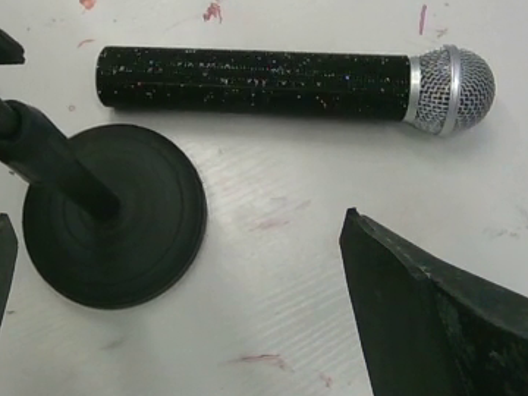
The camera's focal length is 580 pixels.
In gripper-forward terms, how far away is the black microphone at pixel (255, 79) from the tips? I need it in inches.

6.6 inches.

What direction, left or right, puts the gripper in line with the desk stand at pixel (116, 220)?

Left.

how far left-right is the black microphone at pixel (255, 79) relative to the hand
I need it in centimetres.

Right by 4.0 centimetres.

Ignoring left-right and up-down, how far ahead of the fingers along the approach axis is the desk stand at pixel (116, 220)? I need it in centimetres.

10.6 centimetres.

